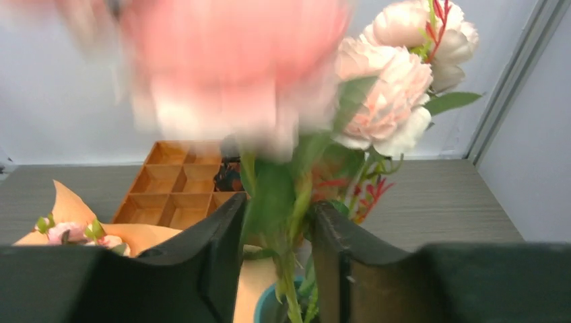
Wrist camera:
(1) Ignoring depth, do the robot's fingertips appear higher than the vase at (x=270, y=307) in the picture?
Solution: Yes.
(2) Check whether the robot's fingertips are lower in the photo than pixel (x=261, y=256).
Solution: No.
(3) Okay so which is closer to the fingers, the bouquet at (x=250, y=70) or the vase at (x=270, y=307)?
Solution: The bouquet.
